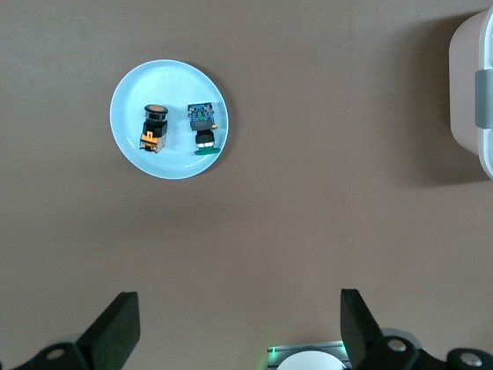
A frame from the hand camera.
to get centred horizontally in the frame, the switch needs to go right.
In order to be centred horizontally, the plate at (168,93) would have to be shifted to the right.
